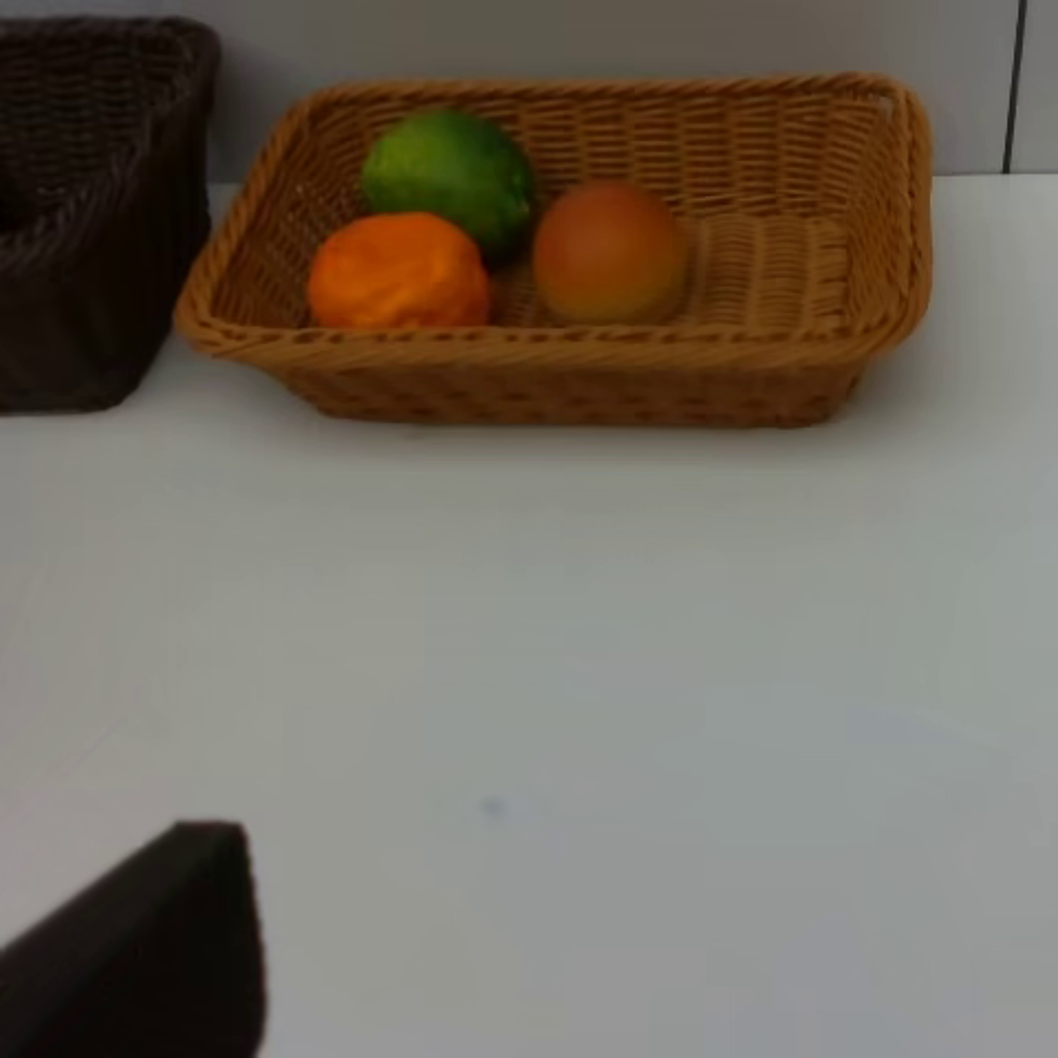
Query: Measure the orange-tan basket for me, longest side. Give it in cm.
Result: 29.3 centimetres
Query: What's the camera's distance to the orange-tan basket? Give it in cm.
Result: 51.8 centimetres
